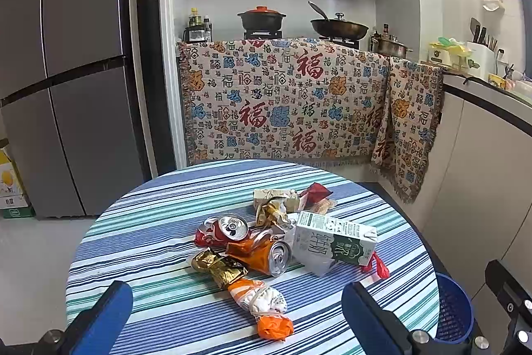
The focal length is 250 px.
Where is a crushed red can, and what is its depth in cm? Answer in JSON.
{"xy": [216, 231], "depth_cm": 38.2}
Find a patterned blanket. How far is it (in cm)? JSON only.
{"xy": [308, 101], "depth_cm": 98.4}
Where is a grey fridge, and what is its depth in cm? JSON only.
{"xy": [60, 29], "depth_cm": 67.6}
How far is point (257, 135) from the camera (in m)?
1.075
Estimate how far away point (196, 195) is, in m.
0.541
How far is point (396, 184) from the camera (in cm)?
102.2
